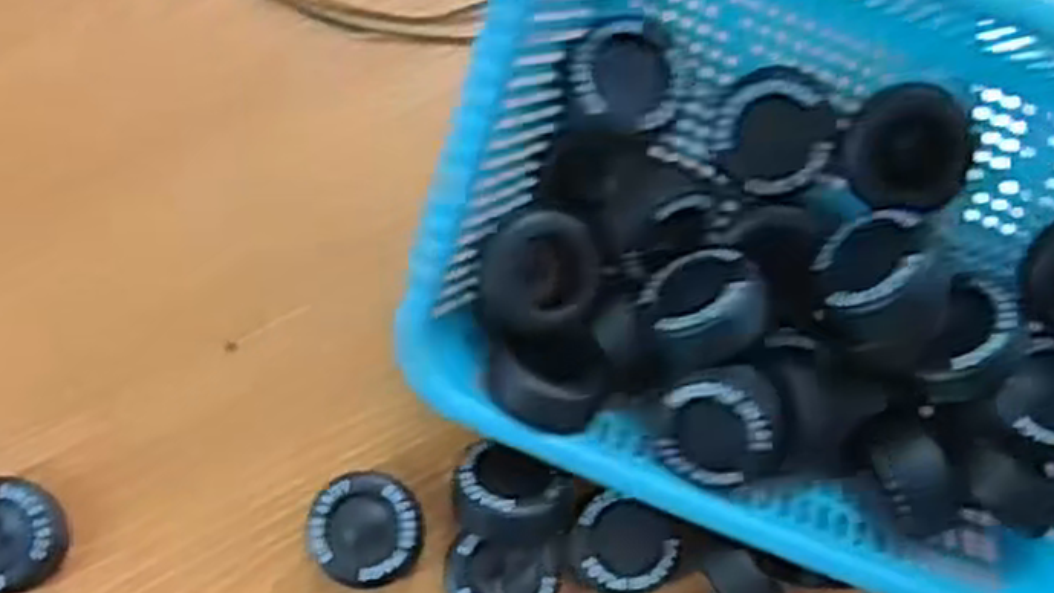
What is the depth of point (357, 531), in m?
0.51
